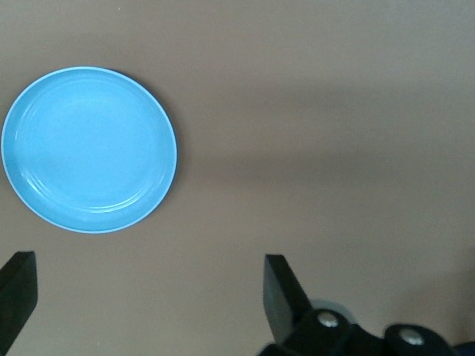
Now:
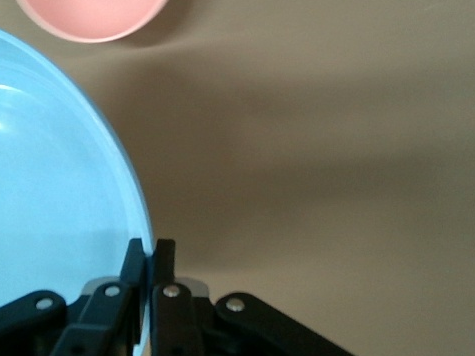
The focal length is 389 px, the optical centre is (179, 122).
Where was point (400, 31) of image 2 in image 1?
[96, 23]
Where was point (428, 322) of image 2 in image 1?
[116, 237]
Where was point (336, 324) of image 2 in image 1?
[53, 237]
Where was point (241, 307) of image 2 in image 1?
on the gripper
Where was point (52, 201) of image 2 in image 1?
out of view
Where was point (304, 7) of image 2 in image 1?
out of view
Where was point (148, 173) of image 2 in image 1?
out of view
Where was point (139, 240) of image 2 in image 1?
on the gripper
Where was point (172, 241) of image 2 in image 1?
on the gripper
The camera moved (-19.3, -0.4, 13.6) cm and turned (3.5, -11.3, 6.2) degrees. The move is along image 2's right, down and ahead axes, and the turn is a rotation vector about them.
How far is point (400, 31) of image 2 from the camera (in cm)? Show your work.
In image 1: (96, 23)
Lens distortion: small
Corrected for the turn = (96, 23) rotated by (-3.5, 11.3, -6.2) degrees = (166, 55)
Parallax in x = 166 - 400 = -234 px
Pixels from centre = 166 - 179 = -13 px
Depth = (focal length · move right - pixels from centre · move ahead) / parallax = (389 · (-19.3) - (-13) · 13.6) / (-234) = (-7507.7 - (-176.8)) / (-234) = -7330.9 / (-234) = 31.3 cm
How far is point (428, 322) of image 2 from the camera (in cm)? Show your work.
In image 1: (116, 237)
Lens distortion: small
Corrected for the turn = (116, 237) rotated by (-3.5, 11.3, -6.2) degrees = (207, 264)
Parallax in x = 207 - 428 = -221 px
Pixels from centre = 207 - 179 = 28 px
Depth = (focal length · move right - pixels from centre · move ahead) / parallax = (389 · (-19.3) - 28 · 13.6) / (-221) = (-7507.7 - 380.8) / (-221) = -7888.5 / (-221) = 35.7 cm
